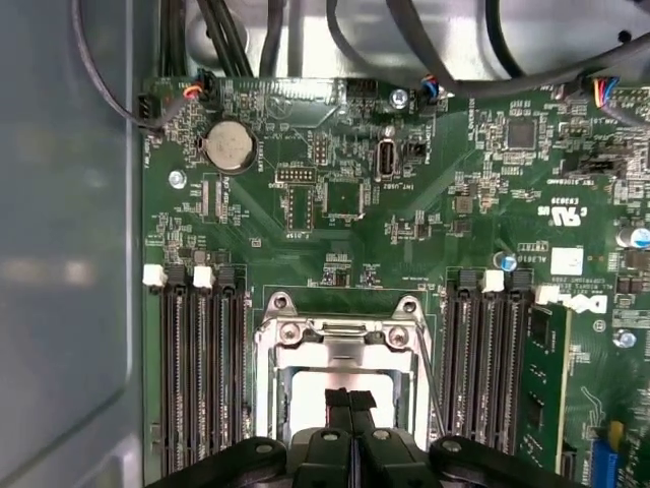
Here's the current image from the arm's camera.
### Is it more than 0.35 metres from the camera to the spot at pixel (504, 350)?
no

